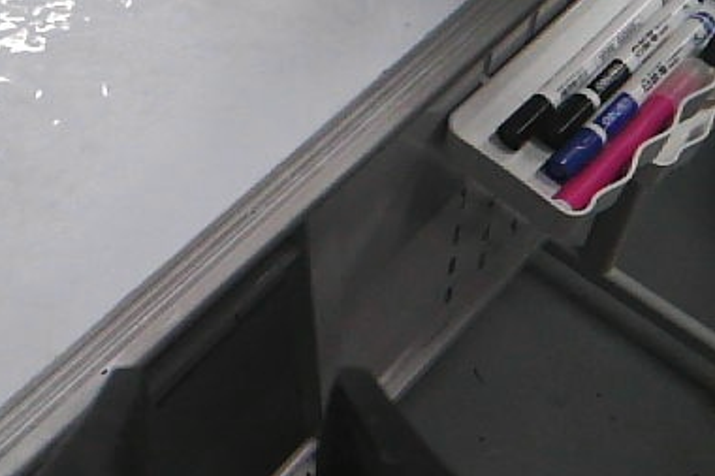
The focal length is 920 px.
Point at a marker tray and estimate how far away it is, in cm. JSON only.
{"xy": [488, 106], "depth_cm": 50.1}
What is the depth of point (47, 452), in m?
0.275
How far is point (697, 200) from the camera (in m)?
1.239
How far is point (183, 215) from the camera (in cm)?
29.5
